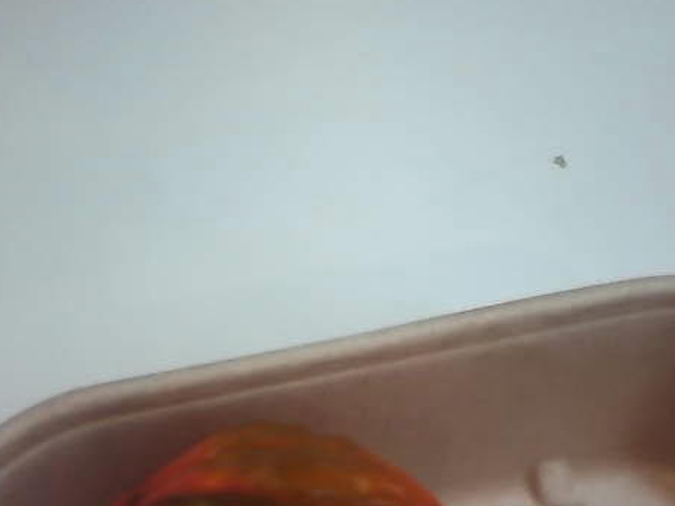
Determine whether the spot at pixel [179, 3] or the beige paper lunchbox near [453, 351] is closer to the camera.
The beige paper lunchbox near [453, 351]

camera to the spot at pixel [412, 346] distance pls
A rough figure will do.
5 in

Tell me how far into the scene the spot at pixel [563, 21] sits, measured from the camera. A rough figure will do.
11 in

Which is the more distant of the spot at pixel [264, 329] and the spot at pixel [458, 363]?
The spot at pixel [264, 329]

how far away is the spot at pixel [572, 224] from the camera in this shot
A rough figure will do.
8 in

